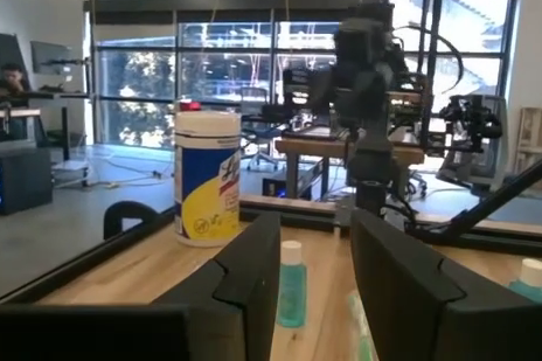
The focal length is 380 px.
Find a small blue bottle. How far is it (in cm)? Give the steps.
Location: (291, 297)
Edges: (290, 327), (295, 241)
Size in the image = sqrt((295 - 290)^2 + (327 - 241)^2) = 86 px
Physical size: about 9.4 cm
Distance from the camera = focal length * physical size / size in the image = 380 * 9.4 / 86 = 41.5 cm
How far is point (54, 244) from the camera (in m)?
2.63
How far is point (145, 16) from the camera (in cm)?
508.2
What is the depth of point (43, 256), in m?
2.46
